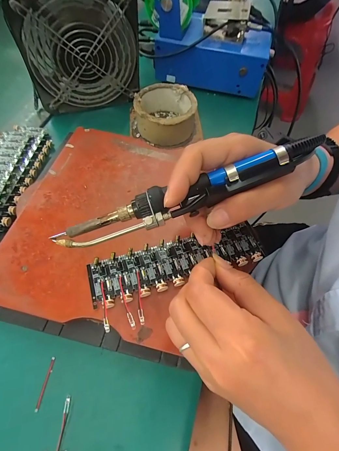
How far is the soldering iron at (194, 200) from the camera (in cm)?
18.4
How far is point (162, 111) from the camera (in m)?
0.338
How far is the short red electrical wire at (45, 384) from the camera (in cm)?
21.2
